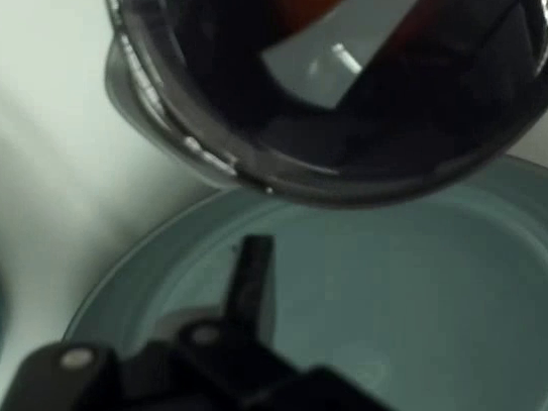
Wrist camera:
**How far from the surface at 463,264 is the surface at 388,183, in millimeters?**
It's about 142 mm.

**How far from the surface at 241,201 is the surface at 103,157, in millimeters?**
It's about 53 mm.

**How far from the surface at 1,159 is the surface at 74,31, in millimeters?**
It's about 57 mm.

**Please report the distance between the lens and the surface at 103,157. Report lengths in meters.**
0.278 m from the camera.

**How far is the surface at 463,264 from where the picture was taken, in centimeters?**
I'd estimate 30.7 cm.

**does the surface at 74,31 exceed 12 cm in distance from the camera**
yes

